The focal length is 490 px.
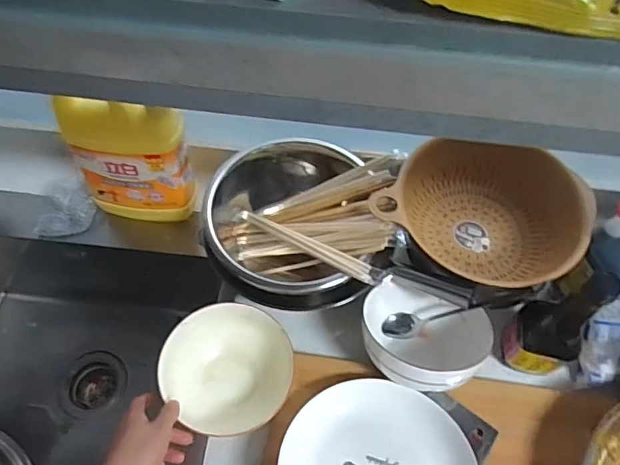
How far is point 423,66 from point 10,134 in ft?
2.365

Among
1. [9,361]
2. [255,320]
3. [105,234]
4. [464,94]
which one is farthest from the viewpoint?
[9,361]

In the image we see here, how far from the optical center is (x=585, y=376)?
59.8 centimetres

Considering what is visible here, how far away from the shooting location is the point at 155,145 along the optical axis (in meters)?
0.604

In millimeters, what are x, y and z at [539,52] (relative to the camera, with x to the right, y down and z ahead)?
(125, -98, 266)

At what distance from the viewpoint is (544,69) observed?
26.4 cm

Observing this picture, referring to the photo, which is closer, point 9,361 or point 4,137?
point 4,137

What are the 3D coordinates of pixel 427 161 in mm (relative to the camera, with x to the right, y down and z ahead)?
(167, -100, 692)

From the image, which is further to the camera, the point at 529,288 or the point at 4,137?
the point at 4,137

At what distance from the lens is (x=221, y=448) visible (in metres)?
0.569

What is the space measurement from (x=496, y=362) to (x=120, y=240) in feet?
1.850

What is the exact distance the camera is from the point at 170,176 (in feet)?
2.090

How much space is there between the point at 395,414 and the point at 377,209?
9.41 inches

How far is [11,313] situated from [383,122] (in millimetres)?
855

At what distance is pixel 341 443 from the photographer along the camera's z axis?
1.776 ft

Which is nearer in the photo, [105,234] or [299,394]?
[299,394]

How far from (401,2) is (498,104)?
0.248 feet

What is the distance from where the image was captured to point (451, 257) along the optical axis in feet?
2.160

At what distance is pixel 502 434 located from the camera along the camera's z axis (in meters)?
0.572

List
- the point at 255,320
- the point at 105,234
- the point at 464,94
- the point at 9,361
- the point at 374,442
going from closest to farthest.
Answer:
the point at 464,94 → the point at 374,442 → the point at 255,320 → the point at 105,234 → the point at 9,361

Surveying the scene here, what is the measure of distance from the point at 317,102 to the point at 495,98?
92 mm

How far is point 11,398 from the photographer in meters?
0.838

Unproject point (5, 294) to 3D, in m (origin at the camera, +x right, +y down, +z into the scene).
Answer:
(-0.544, 0.111, 0.872)
